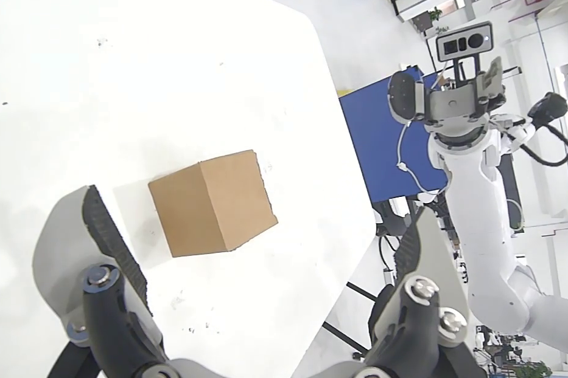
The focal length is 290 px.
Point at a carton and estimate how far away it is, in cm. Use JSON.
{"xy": [214, 210], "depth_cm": 25.6}
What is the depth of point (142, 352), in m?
0.068
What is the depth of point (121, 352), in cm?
6.7
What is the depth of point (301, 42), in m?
0.648
